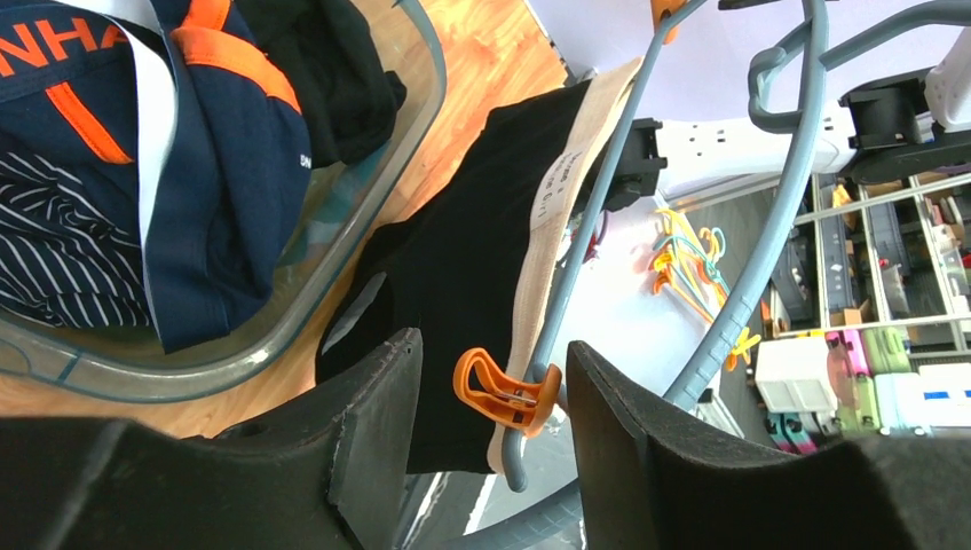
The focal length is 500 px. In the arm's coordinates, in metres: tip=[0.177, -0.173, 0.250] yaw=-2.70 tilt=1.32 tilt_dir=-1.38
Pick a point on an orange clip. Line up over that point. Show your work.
Orange clip: at (505, 393)
Where the gripper would land: (224, 396)
Gap right in the picture ≈ 0.006 m
Gap up in the picture ≈ -0.015 m
Picture right, in the arm's axes = (cos(yaw), sin(yaw)) = (cos(-2.70), sin(-2.70)) = (-0.904, -0.427)
Picture up, in the arm's axes = (-sin(yaw), cos(yaw)) = (0.427, -0.904)
Move = gap right × picture right + gap up × picture up = 0.006 × (-0.904, -0.427) + (-0.015) × (0.427, -0.904) = (-0.012, 0.011) m
Goal = tip + move = (0.177, -0.173) + (-0.012, 0.011) = (0.165, -0.162) m
Length of the move = √((-0.012)² + 0.011²) = 0.016 m
Already lined up (within 0.02 m)? 0.016 < 0.02, so yes
